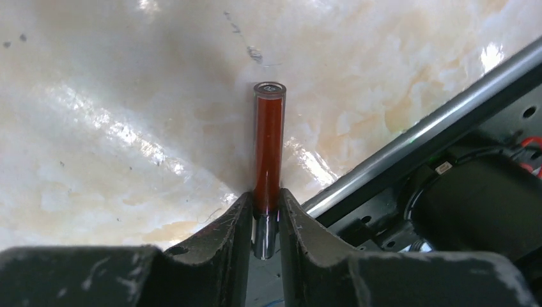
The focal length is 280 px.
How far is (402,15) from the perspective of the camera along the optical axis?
0.109m

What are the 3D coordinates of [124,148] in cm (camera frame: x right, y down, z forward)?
(-6.3, -0.3, 11.7)

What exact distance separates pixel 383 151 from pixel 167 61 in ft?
0.382

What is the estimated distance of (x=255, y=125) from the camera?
0.396 ft

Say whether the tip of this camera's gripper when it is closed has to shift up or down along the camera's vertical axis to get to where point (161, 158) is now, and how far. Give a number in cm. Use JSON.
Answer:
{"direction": "up", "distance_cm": 1.9}

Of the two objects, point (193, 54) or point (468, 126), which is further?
point (468, 126)

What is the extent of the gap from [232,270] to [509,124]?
0.521ft

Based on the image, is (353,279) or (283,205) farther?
(283,205)

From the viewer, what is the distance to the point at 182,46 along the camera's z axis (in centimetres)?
9.9

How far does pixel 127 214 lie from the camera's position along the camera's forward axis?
5.46 inches

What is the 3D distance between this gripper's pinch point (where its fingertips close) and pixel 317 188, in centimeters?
3.1

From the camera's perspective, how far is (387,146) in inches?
5.91

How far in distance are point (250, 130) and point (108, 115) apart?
0.188 ft

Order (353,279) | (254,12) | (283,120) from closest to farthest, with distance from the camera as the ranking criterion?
1. (353,279)
2. (254,12)
3. (283,120)

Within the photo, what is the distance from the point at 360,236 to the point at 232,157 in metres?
0.100

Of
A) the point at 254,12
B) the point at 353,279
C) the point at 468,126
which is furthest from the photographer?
the point at 468,126

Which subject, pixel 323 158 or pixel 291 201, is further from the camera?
pixel 323 158

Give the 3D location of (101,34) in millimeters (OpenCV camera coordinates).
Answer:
(-57, -40, 91)

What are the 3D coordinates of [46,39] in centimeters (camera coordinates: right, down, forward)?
(-7.3, -3.8, 8.9)

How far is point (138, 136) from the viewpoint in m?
0.115

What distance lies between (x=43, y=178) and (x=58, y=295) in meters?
0.115

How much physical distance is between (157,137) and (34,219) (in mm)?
74

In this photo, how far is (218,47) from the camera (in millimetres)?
102

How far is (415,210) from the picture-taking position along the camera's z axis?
15.3cm

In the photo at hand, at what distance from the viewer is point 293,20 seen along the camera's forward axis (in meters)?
0.102

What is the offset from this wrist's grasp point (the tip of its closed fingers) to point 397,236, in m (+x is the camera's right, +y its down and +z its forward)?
(0.088, 0.034, 0.035)

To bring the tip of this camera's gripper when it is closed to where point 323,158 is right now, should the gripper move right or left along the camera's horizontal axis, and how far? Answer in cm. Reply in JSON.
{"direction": "right", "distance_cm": 3.1}
